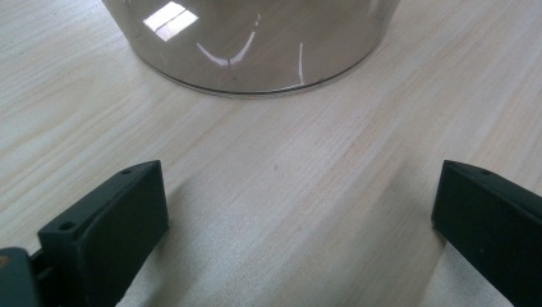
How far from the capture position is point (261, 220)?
97mm

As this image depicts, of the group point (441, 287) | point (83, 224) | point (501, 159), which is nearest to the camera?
point (83, 224)

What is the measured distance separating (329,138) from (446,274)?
0.061m

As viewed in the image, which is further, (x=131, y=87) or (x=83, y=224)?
(x=131, y=87)

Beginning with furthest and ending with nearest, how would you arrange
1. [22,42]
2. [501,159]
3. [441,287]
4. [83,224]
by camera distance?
[22,42]
[501,159]
[441,287]
[83,224]

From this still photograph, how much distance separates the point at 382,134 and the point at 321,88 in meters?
0.033

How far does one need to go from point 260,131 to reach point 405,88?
2.69 inches

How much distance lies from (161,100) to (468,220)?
0.385 feet

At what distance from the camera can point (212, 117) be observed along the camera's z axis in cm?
11.6

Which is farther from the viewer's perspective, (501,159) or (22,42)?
(22,42)

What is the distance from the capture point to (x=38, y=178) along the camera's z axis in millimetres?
103

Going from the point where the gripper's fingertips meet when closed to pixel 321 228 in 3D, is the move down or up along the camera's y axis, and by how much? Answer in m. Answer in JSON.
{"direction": "down", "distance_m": 0.018}

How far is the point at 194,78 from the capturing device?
117 mm

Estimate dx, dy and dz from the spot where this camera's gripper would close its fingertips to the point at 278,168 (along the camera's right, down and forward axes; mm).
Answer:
(-7, -2, -8)

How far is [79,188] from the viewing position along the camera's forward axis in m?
0.101

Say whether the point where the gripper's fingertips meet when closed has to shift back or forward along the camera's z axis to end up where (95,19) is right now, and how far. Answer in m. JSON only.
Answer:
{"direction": "forward", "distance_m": 0.030}

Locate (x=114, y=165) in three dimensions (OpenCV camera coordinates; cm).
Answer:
(-6.0, 0.5, 10.5)

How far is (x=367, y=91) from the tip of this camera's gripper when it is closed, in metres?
0.049

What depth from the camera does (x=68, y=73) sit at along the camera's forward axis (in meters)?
0.127

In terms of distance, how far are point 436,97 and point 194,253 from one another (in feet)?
0.385

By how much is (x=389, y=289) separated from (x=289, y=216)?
0.127 feet

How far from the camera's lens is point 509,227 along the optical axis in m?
0.063

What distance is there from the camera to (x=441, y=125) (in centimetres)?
11.4

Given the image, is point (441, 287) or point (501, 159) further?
point (501, 159)

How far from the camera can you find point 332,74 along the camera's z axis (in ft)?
0.398

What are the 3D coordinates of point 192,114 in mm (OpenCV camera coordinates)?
(-33, -16, 116)

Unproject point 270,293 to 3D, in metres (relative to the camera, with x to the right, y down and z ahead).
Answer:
(0.000, 0.044, 0.086)
